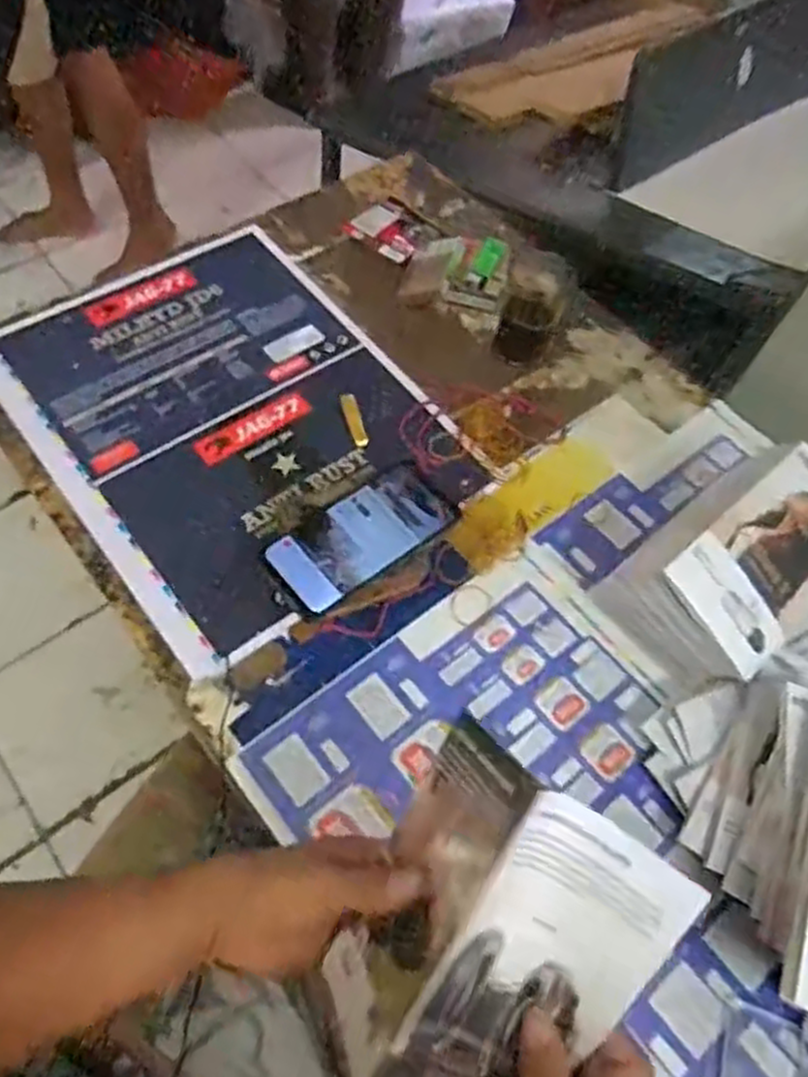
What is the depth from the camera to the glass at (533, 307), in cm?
74.6
